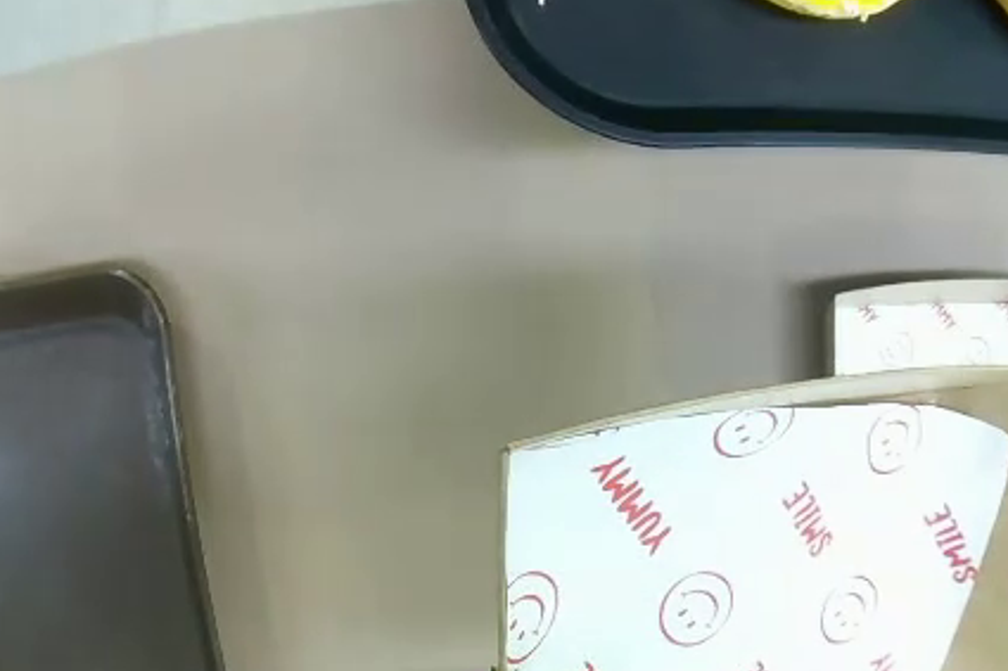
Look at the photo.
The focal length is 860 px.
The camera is 14.5 in above the table.
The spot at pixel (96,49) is 0.0 in above the table.
